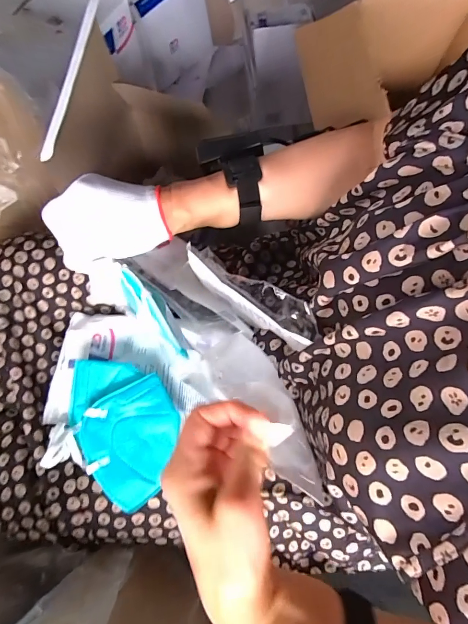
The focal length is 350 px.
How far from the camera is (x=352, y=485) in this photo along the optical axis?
0.20 m

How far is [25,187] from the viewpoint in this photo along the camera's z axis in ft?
1.56

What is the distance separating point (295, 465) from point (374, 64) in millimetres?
1075

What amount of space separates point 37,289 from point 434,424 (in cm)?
43.1

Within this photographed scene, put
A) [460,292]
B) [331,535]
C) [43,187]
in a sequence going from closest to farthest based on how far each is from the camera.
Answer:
[460,292] < [331,535] < [43,187]

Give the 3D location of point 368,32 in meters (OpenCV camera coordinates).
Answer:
(0.322, -0.672, 0.848)

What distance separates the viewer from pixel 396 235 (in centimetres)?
19.8

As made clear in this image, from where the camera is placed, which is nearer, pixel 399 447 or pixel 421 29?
pixel 399 447

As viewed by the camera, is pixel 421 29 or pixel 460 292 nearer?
pixel 460 292

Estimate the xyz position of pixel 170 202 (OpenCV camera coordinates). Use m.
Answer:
(-0.060, -0.104, 0.334)

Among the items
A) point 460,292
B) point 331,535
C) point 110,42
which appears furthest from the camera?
point 110,42

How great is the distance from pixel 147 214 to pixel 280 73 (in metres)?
0.92

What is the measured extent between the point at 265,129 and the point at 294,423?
1.09 m

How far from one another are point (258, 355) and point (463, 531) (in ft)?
0.71

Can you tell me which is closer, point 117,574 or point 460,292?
point 460,292

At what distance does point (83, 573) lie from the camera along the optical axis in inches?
14.19

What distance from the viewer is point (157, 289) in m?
0.35

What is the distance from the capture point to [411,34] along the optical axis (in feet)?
2.86

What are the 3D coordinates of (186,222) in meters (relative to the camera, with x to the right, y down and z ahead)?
(-0.046, -0.088, 0.343)

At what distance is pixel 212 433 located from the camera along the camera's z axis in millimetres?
239

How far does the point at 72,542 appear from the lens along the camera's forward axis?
1.285ft

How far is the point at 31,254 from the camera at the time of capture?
0.43m

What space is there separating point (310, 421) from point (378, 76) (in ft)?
3.56
